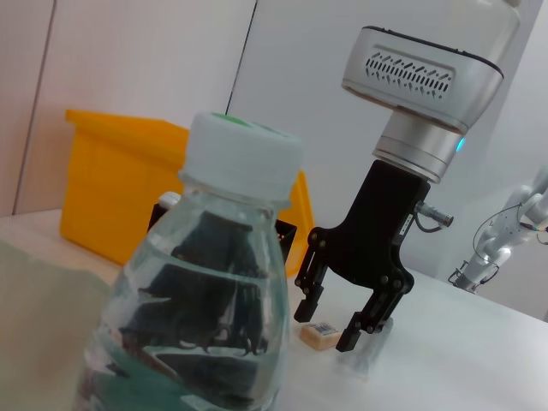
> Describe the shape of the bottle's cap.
The cap is a short, wide cylinder.
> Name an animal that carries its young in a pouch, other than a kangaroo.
A koala carries its young in a pouch.
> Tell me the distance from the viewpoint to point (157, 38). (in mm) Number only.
612
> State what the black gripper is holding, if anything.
Nothing; its fingers look open and empty.
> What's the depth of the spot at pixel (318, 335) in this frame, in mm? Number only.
437
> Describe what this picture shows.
A clear bottle with a white cap stands close to the camera, with a white robot arm and its black gripper over a white table, a yellow-orange bin behind, and another robot arm in the distance.
